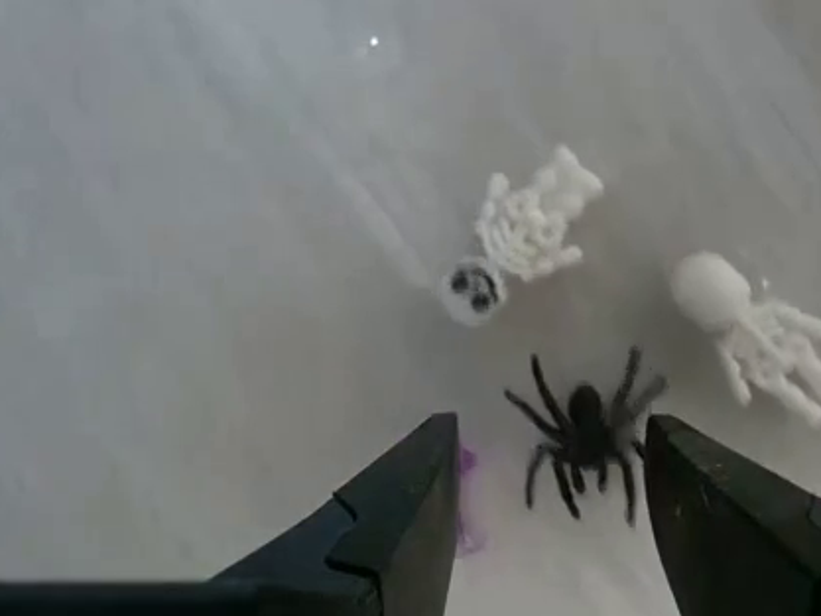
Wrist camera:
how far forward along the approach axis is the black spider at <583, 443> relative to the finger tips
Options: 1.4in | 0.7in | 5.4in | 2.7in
0.7in
